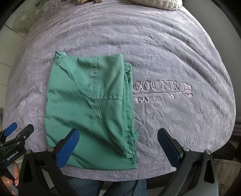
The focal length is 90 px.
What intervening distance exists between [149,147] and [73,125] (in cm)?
18.7

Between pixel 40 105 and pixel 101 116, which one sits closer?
pixel 101 116

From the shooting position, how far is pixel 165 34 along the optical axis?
0.816ft

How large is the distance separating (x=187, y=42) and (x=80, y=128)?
1.535 ft

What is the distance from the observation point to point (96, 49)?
0.272 meters

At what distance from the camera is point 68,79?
0.733 ft

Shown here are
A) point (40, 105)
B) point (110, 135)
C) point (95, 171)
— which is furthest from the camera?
point (40, 105)

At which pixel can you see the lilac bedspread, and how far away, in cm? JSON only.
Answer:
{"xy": [173, 53], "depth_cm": 23.8}

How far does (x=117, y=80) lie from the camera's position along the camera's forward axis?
19.9 centimetres

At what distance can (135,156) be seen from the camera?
182 millimetres

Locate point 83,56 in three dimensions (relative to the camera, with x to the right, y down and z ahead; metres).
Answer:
(-0.122, -0.160, 0.276)

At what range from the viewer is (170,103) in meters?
0.212

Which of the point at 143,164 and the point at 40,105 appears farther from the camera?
the point at 40,105

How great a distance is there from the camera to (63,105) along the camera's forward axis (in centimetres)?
21.2

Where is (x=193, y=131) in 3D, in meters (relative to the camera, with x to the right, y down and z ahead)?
(0.208, 0.081, 0.186)

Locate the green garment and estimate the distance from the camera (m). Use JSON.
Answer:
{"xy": [90, 108], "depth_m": 0.199}

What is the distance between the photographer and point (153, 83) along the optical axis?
0.763 ft

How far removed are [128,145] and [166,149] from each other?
4.36 inches

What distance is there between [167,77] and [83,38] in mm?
337
